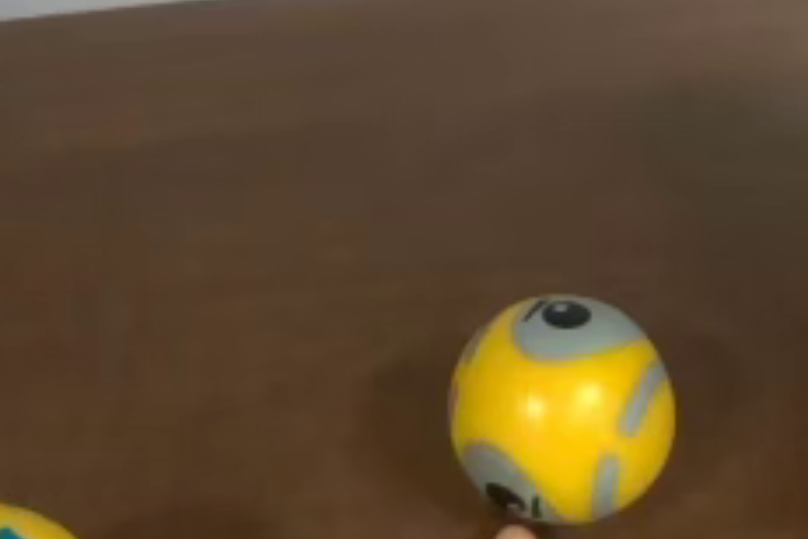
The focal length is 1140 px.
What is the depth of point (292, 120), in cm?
50.0
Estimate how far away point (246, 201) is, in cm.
44.8
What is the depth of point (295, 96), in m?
0.519
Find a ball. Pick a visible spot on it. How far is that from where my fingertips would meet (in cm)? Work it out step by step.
Where the fingertips would meet: pixel (471, 521), depth ~ 9.5 cm
Ball: pixel (561, 393), depth ~ 27.0 cm
Forward = object depth - fingertip depth = 27.0 - 9.5 = 17.5 cm
Right of the fingertips ~ 2.0 cm
Down from the fingertips ~ 3.1 cm
Straight-line distance = sqrt(forward**2 + right**2 + down**2) = sqrt(17.5**2 + 2.0**2 + 3.1**2) = 17.9 cm
